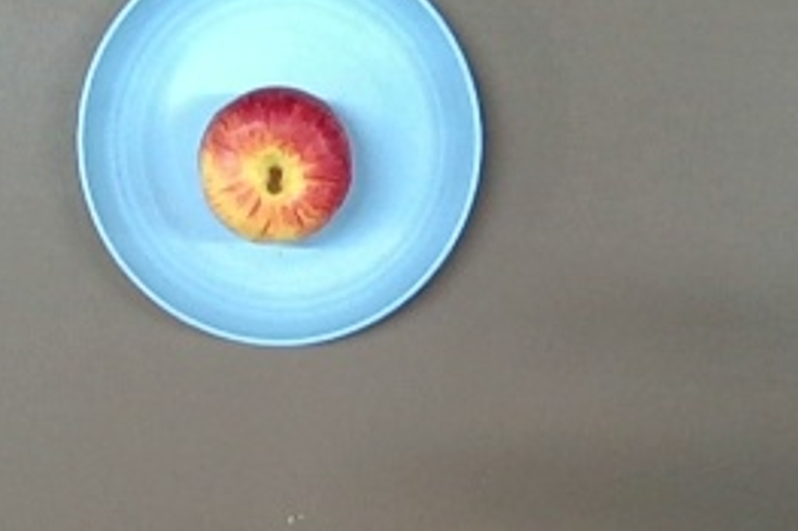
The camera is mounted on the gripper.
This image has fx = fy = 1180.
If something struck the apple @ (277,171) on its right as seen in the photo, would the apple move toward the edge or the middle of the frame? the edge
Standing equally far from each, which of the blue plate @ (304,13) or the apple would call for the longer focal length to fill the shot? the apple
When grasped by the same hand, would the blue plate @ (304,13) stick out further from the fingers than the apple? yes
